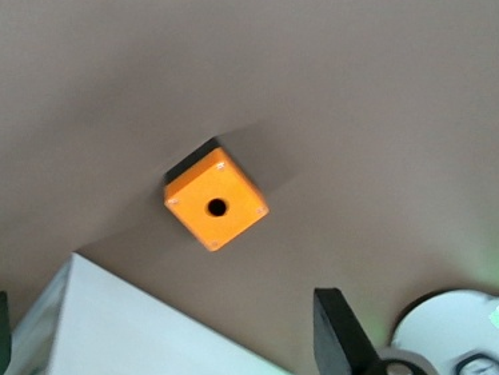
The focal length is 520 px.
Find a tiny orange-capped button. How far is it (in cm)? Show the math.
Position in the image: (211, 196)
Edges: (182, 161), (241, 232)
Apparent size = √((241 - 182)² + (232 - 161)²) = 92 px
Actual size ≈ 9.4 cm
Depth = focal length · actual size / apparent size = 520 · 9.4 / 92 = 53.1 cm
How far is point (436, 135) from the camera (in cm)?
57.6
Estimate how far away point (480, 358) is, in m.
0.565
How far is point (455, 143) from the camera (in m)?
0.581
